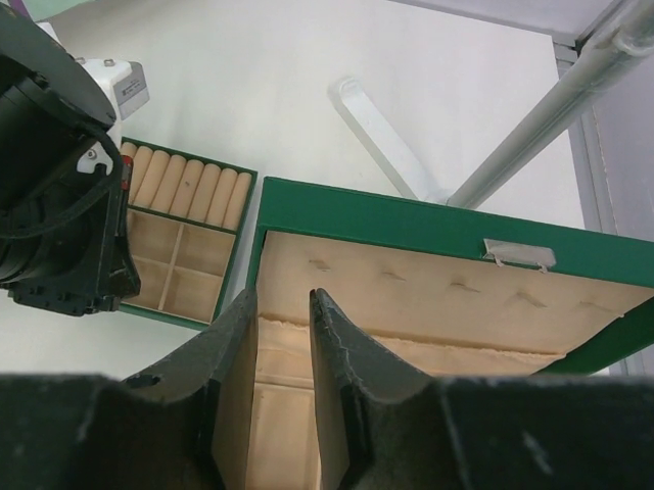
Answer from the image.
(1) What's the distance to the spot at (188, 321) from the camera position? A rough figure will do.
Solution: 35 cm
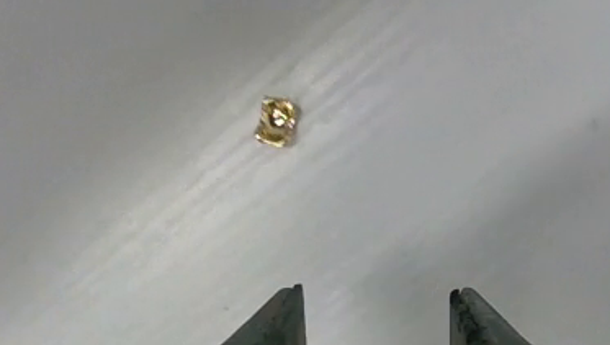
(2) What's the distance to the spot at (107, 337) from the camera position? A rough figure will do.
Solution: 20 cm
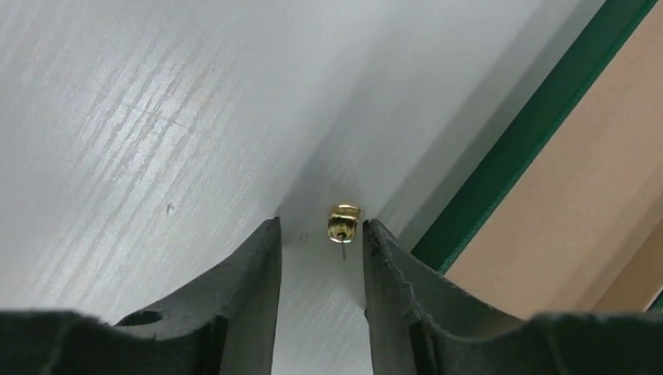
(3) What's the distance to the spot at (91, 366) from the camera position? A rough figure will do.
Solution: 4 cm
